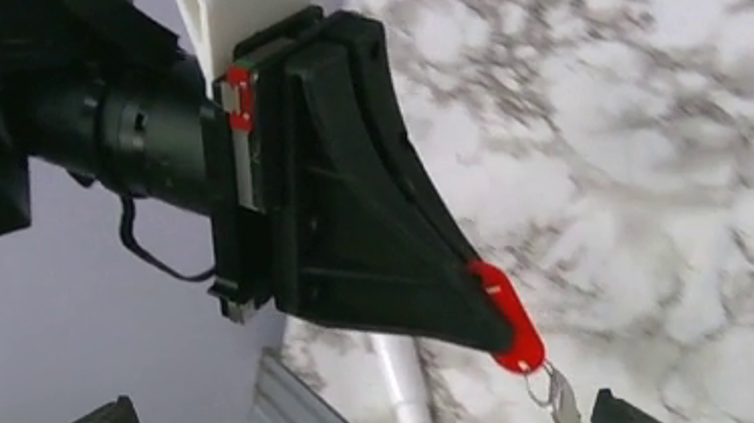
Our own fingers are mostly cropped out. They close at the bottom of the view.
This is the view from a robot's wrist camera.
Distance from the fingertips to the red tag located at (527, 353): 15 cm.
